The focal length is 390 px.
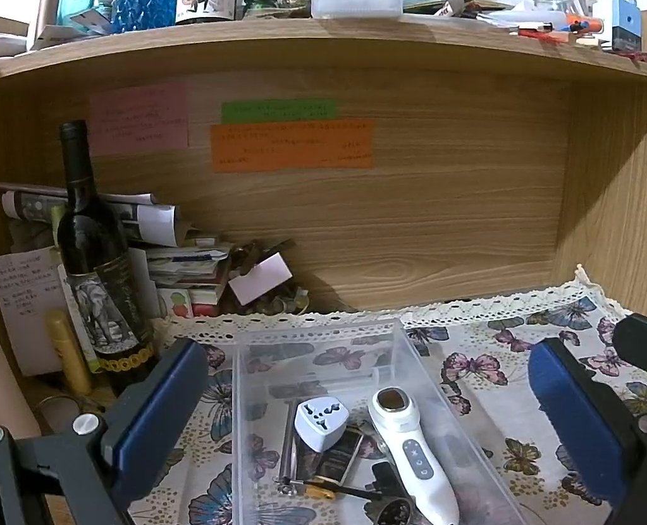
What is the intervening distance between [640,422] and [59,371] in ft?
1.701

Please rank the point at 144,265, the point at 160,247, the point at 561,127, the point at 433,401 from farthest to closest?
the point at 561,127 → the point at 160,247 → the point at 144,265 → the point at 433,401

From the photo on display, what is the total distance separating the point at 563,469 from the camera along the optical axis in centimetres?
25.4

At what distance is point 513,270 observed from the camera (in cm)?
57.7

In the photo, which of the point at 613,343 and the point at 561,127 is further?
the point at 561,127

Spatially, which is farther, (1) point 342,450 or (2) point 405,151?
(2) point 405,151

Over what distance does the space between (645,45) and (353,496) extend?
0.580 m

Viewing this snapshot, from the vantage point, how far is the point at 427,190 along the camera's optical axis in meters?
0.516

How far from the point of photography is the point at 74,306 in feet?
1.177

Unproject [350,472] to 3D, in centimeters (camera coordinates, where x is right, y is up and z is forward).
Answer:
(1.8, -17.6, 29.1)

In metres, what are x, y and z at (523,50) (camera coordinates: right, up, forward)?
(0.160, 0.172, 0.250)

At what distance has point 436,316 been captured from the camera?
0.491m

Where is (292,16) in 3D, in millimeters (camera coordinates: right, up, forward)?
(-28, 182, 248)

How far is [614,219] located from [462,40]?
14.02 inches

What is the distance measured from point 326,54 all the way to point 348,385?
33.1cm

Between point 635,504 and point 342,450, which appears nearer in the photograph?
point 635,504

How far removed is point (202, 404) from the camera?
368 mm

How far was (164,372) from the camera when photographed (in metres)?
0.092

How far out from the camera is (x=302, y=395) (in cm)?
38.5

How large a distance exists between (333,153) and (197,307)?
254 millimetres

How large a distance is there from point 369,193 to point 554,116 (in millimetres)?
314

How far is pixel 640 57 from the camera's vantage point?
0.256 m

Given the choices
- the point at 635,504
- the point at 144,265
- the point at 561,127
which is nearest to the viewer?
the point at 635,504
